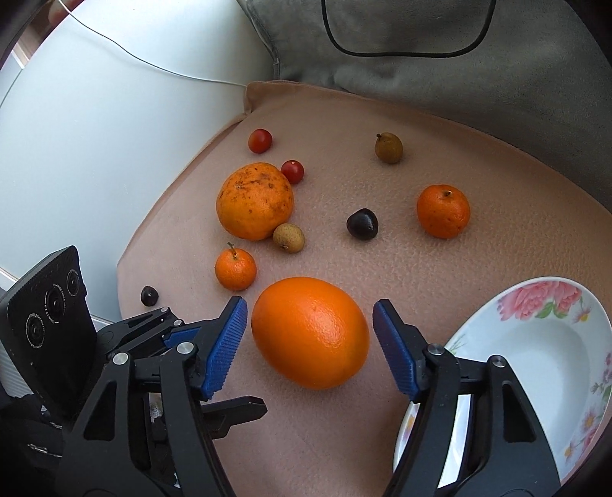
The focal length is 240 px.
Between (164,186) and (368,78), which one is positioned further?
(164,186)

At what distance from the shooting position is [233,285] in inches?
7.46

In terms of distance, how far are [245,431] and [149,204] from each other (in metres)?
0.366

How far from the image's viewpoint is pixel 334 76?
0.875 ft

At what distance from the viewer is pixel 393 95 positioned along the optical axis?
20.4cm

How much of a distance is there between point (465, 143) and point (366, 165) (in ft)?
0.343

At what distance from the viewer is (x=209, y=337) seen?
3.26 inches

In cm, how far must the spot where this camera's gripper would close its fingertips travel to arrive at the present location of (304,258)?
7.2

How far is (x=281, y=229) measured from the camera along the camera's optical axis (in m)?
0.194

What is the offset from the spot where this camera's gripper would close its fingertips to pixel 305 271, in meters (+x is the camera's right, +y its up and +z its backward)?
(-0.003, 0.013, -0.061)

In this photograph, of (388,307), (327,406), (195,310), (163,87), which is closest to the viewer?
(388,307)

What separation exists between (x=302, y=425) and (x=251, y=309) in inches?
4.14

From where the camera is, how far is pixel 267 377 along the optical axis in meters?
0.156

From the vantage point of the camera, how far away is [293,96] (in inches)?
12.24

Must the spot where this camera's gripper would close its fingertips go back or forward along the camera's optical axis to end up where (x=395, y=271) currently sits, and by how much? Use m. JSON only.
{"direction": "forward", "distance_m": 0.033}

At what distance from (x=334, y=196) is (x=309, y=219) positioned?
0.031 meters

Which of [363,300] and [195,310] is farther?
[195,310]

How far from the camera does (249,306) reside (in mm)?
194

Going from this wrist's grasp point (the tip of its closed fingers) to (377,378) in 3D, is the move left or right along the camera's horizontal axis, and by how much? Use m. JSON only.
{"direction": "right", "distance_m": 0.045}

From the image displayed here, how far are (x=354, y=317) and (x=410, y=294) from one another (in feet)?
0.192

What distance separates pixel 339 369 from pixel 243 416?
0.055m

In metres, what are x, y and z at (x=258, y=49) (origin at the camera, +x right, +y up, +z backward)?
(-0.084, 0.326, -0.296)

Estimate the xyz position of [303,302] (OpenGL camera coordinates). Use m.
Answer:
(-0.002, -0.031, -0.117)

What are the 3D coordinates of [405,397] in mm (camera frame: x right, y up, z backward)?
(63, -101, -119)

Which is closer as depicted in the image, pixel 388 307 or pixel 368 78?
pixel 388 307

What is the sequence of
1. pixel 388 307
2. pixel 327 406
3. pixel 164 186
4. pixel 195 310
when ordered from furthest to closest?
pixel 164 186
pixel 195 310
pixel 327 406
pixel 388 307

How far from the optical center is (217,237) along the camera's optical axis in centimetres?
24.6
